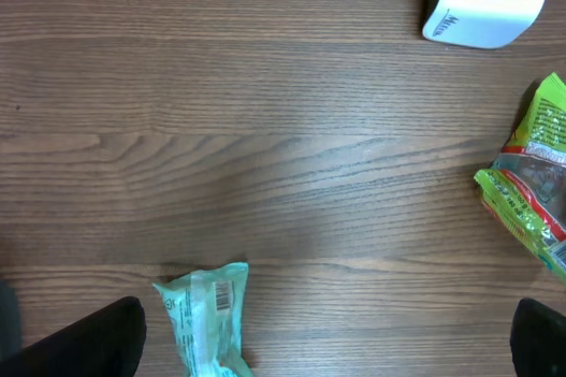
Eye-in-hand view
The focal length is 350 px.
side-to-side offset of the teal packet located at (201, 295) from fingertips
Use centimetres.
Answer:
10.8 centimetres left.
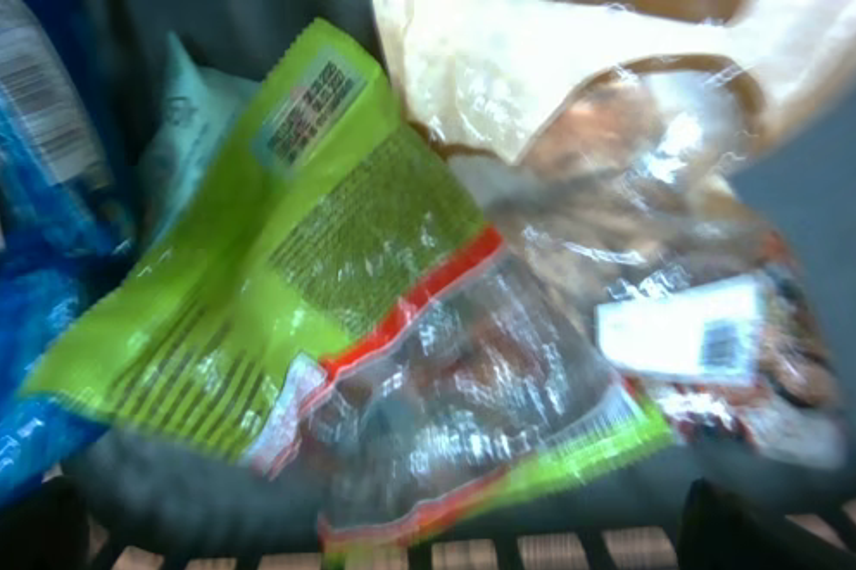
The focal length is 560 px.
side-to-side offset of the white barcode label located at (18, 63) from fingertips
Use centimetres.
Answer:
10.5 centimetres left.
